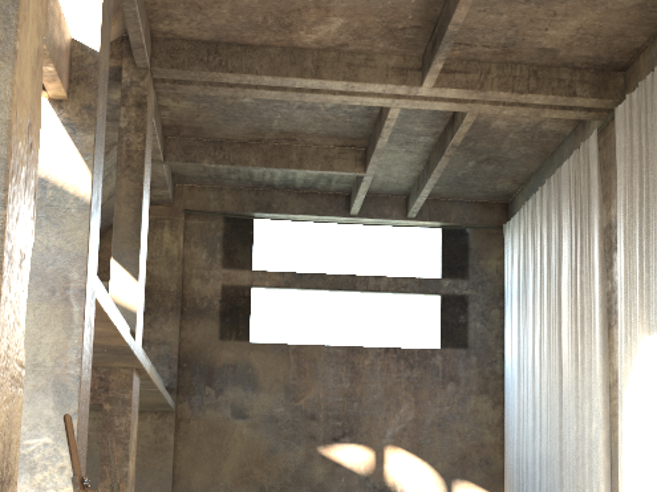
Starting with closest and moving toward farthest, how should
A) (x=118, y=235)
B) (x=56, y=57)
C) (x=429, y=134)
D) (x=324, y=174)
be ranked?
(x=56, y=57), (x=118, y=235), (x=429, y=134), (x=324, y=174)

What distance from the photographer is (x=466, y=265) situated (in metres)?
29.2

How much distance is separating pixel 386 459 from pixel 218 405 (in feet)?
14.0

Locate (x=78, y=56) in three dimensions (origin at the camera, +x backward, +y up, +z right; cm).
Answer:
(-1206, 188, -248)

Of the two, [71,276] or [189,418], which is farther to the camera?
[189,418]

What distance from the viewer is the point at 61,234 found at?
38.3 feet

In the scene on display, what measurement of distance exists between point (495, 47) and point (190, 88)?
5285mm

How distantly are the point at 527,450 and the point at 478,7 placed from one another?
11.1m

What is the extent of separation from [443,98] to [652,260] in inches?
196

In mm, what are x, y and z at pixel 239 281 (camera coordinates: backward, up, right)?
(-28703, -891, -2150)

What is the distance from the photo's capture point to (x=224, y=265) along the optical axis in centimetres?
2876

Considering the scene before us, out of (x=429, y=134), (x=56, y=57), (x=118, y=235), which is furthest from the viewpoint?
(x=429, y=134)

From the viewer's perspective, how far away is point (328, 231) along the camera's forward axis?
58.3 m

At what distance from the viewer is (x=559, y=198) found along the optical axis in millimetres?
23702

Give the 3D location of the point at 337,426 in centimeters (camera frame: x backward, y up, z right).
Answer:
(-2811, -438, 22)

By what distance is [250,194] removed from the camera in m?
28.9

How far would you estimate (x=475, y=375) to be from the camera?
28.6 meters

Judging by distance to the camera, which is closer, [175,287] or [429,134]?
[429,134]

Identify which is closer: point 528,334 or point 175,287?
point 528,334

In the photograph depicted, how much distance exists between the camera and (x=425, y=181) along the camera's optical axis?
26151mm

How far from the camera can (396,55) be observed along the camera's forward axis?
20.1m

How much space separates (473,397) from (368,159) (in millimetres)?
7209

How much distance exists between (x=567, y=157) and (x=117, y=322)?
12.3 m
